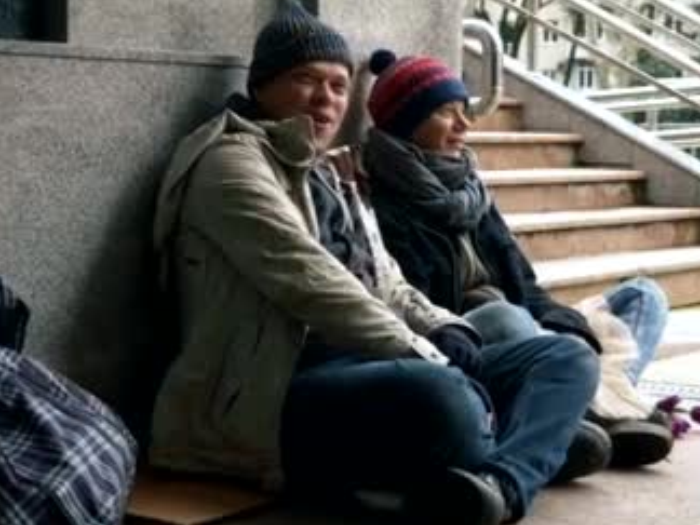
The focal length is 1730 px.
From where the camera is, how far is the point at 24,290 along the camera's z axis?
14.3 feet

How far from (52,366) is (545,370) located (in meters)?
1.26

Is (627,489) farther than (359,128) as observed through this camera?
No

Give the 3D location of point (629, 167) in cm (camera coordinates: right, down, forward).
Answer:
(167, -57, 1032)

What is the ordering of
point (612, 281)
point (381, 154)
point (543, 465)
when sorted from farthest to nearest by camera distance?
point (612, 281) → point (381, 154) → point (543, 465)

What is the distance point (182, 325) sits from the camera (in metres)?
4.51

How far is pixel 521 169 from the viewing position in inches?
385

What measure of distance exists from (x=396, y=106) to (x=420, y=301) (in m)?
0.65

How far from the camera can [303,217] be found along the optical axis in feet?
14.4

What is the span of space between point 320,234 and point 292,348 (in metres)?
0.40

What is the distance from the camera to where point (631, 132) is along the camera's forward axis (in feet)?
33.6

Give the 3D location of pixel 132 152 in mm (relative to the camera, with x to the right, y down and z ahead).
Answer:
(-581, -295, 4641)

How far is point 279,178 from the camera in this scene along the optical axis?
438cm

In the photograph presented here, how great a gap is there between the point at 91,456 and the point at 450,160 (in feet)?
6.00

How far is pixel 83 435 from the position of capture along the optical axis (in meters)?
3.46

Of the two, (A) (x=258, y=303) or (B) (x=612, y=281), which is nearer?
(A) (x=258, y=303)

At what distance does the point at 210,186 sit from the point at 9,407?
3.59 feet

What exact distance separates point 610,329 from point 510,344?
36.4 inches

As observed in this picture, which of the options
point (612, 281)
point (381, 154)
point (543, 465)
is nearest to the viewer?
point (543, 465)

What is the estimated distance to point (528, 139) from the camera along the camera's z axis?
32.3 feet

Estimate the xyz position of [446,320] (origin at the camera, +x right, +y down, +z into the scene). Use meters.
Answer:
(0.25, 0.15, 4.47)

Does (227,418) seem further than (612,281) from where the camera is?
No

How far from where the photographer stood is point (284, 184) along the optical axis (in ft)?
14.4
